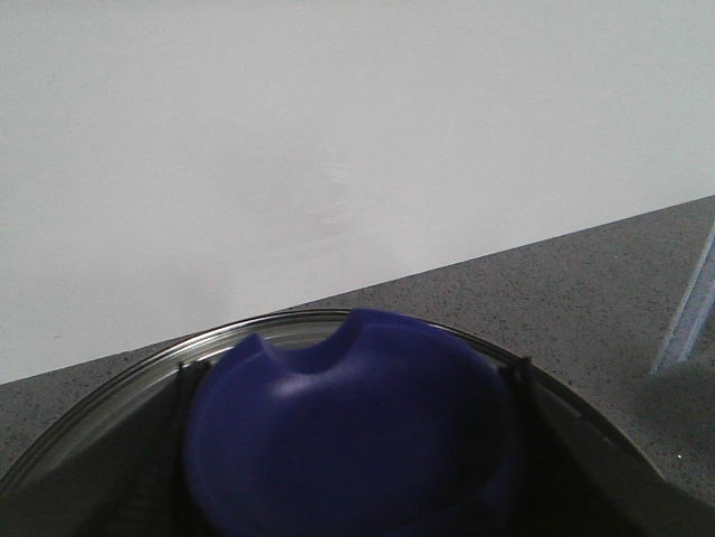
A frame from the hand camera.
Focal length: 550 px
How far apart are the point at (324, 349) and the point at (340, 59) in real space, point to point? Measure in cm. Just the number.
29

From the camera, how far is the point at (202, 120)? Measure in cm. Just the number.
33

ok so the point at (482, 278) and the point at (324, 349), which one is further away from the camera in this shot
point at (482, 278)

